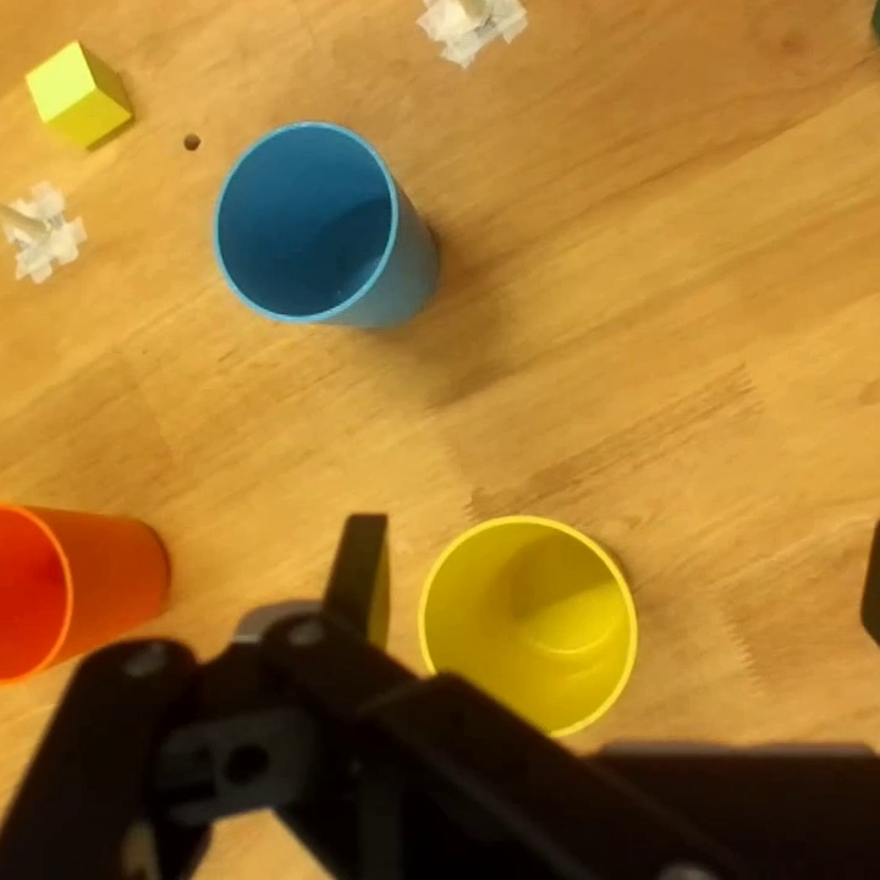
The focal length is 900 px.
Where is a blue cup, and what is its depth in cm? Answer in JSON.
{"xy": [313, 226], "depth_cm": 40.5}
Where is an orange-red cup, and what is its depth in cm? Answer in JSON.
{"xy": [26, 594], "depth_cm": 42.8}
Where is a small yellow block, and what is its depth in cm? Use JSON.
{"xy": [80, 91], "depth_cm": 43.9}
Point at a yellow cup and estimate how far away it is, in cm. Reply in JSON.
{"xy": [533, 622], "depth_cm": 39.6}
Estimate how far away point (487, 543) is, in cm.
34.1
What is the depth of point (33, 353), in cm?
48.0
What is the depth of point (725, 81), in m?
0.379
